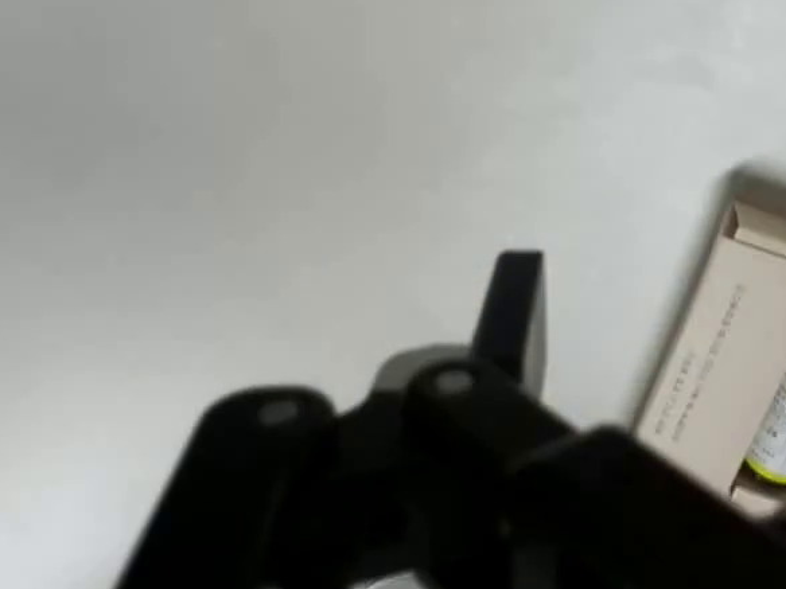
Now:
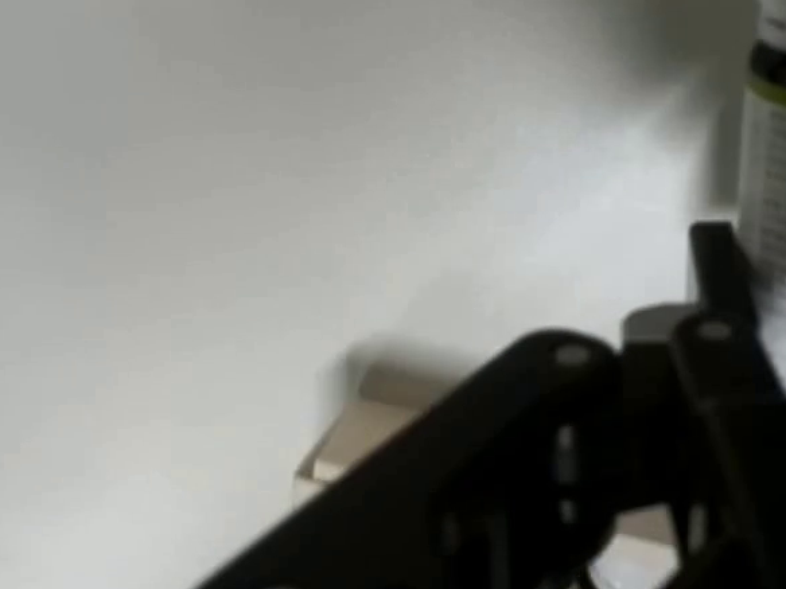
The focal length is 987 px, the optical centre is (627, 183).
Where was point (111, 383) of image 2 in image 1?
[551, 173]
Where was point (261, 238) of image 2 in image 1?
[700, 70]
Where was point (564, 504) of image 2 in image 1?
on the gripper
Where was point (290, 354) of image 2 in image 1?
[691, 160]
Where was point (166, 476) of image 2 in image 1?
[566, 251]
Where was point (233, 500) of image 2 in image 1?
[611, 274]
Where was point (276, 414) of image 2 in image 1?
[666, 207]
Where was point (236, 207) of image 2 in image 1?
[689, 46]
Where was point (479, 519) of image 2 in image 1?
on the gripper
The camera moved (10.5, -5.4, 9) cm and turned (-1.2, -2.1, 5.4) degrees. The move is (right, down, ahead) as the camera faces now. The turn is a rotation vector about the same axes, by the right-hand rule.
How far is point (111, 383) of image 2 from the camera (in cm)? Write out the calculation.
In image 1: (551, 173)
Lens distortion: small
Corrected for the turn = (551, 173) rotated by (1.2, 2.1, -5.4) degrees = (586, 158)
Shift in x = 586 - 111 = 475 px
Pixels from centre = 586 - 627 = -41 px
Depth = (focal length * move right - pixels from centre * move ahead) / shift = (987 * 10.5 - (-41) * 9) / 475 = (10363.5 - (-369)) / 475 = 10732.5 / 475 = 22.6 cm
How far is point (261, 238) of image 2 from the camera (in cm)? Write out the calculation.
In image 1: (700, 70)
Lens distortion: small
Corrected for the turn = (700, 70) rotated by (1.2, 2.1, -5.4) degrees = (725, 41)
Shift in x = 725 - 261 = 464 px
Pixels from centre = 725 - 627 = 98 px
Depth = (focal length * move right - pixels from centre * move ahead) / shift = (987 * 10.5 - 98 * 9) / 464 = (10363.5 - 882) / 464 = 9481.5 / 464 = 20.4 cm
